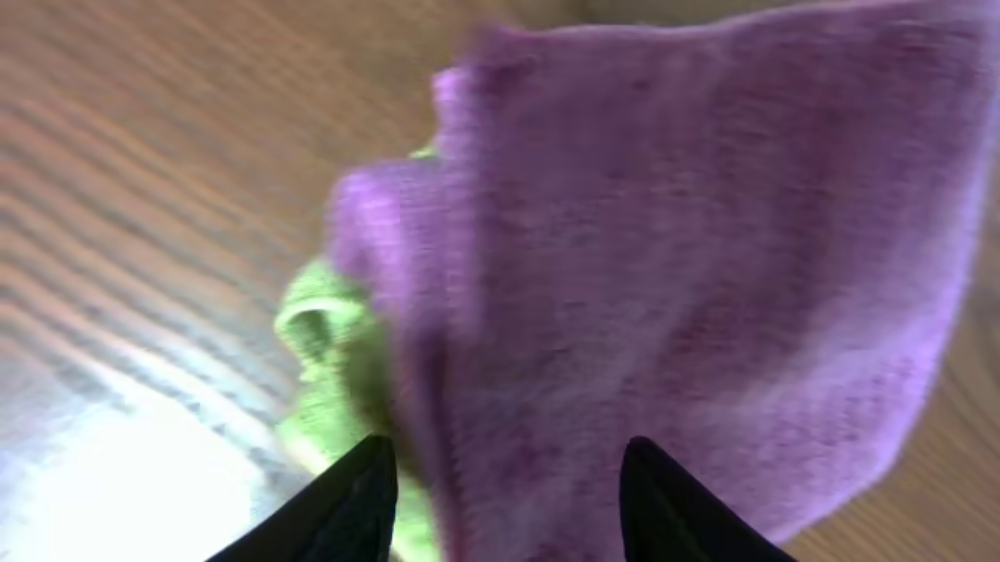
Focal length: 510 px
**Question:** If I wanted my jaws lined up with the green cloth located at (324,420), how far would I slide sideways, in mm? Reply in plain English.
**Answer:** Close to 40 mm left.

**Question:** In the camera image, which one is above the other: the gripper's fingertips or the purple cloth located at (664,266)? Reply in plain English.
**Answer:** The purple cloth located at (664,266) appears above the gripper's fingertips in the camera image.

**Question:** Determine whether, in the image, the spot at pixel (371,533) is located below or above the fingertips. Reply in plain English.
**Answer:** The spot at pixel (371,533) appears below the fingertips in the image.

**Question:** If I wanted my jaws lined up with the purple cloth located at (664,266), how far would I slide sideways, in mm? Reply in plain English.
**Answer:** Close to 39 mm right.

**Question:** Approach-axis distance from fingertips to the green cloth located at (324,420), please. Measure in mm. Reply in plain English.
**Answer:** Roughly 18 mm ahead of the tips.

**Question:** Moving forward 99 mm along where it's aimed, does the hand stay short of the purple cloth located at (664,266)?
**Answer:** No

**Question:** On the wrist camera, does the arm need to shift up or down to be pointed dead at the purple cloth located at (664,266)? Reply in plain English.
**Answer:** Go up.

